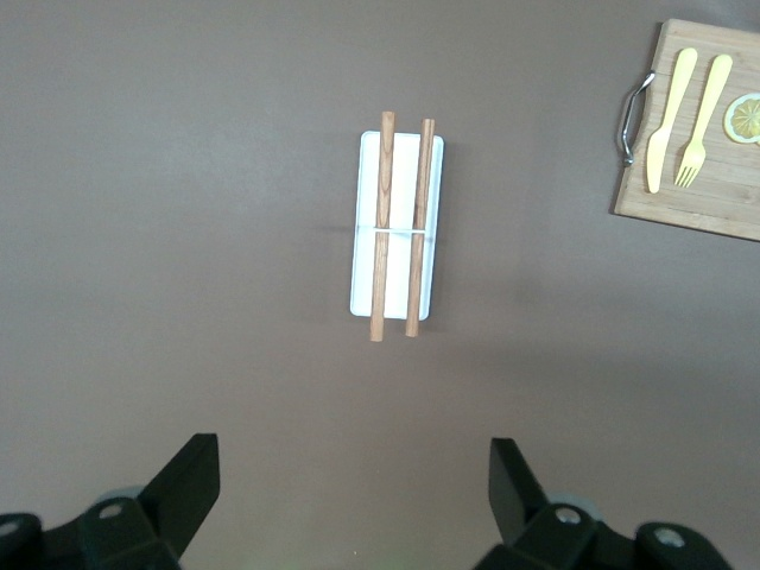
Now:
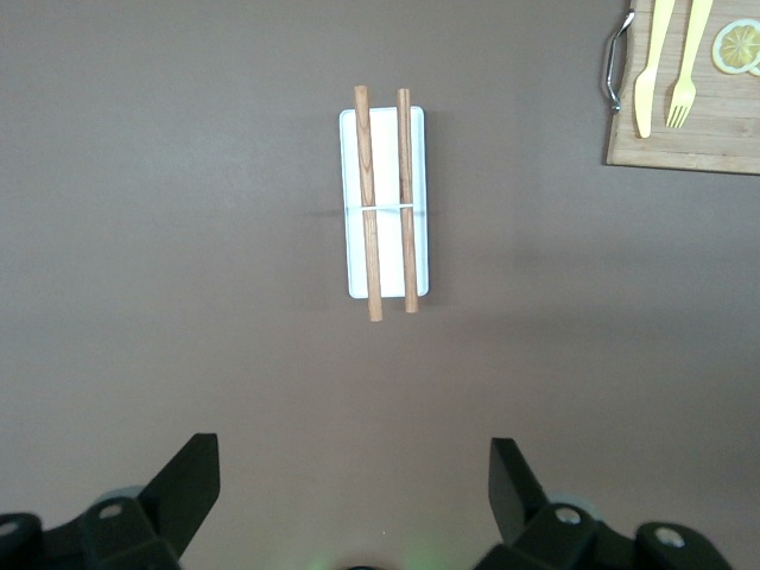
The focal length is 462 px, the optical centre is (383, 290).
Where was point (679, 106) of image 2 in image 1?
[689, 167]
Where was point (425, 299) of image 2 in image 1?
[425, 324]
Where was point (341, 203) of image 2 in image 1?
[352, 221]
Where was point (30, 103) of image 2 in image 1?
[59, 87]
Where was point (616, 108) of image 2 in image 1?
[629, 161]
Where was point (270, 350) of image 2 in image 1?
[264, 357]
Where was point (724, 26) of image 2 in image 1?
[738, 97]
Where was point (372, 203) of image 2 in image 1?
[386, 226]
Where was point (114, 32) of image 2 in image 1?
[152, 29]
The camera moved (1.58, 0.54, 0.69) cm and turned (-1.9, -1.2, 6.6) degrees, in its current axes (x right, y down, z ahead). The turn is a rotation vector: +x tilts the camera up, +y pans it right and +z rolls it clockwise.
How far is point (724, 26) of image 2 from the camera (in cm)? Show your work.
Same point in image 1: (738, 97)
Lens distortion: small
Corrected for the turn = (738, 97) rotated by (1.9, 1.2, -6.6) degrees = (733, 34)
Shift in x = 733 - 724 = 9 px, too small to triangulate
Depth ≈ 53.9 cm
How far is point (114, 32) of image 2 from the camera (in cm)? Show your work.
Same point in image 1: (152, 29)
Lens distortion: small
Corrected for the turn = (152, 29) rotated by (1.9, 1.2, -6.6) degrees = (130, 40)
Shift in x = 130 - 114 = 16 px
Pixels from centre = 130 - 383 = -253 px
Depth = (focal length * move right - pixels from centre * move ahead) / shift = (462 * 1.58 - (-253) * 0.69) / 16 = (729.96 - (-174.57)) / 16 = 904.53 / 16 = 56.5 cm
